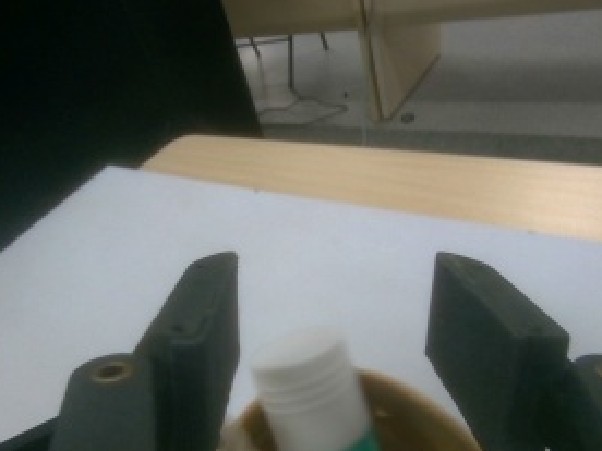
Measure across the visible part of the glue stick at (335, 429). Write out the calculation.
Physical size ≈ 2.6 cm
Edge pixels: (279, 449), (370, 417)
Size in pixels = √((370 − 279)² + (449 − 417)²) = 96 px
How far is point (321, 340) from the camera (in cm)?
12.4
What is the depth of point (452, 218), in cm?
31.9
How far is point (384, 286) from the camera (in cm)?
26.6
